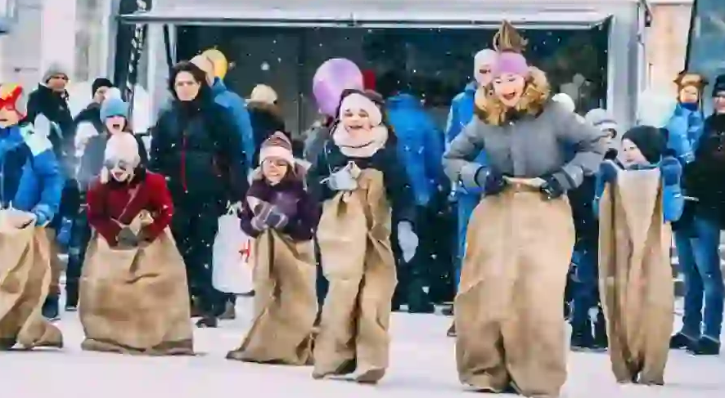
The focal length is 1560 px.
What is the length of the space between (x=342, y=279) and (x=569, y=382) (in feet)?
3.85

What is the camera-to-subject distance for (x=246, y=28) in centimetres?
1394

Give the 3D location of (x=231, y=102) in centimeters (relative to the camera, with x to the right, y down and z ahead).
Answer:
(-79, -58, 943)

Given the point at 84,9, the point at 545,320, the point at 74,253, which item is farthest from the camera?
the point at 84,9

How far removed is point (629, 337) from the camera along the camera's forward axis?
7.34 m

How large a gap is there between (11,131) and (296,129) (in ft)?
17.3

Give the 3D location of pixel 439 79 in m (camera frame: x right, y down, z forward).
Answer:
(0.67, -1.04, 13.54)

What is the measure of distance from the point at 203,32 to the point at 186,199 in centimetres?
455

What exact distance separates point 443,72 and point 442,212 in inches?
112

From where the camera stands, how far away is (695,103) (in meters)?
9.32

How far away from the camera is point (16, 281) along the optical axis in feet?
27.1

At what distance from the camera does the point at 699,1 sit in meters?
14.1

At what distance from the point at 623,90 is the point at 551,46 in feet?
2.97

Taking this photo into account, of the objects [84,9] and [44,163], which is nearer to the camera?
[44,163]

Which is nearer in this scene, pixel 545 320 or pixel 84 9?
pixel 545 320

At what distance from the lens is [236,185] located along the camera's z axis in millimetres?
9595

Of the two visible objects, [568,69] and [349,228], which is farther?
[568,69]

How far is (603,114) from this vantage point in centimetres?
880

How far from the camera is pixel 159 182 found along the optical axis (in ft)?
26.5

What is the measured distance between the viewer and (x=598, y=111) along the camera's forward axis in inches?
347

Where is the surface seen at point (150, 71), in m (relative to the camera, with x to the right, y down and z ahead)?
(-1.86, -1.12, 13.72)

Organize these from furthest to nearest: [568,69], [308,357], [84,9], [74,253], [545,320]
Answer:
[84,9]
[568,69]
[74,253]
[308,357]
[545,320]

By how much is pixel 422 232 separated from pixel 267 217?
350 cm
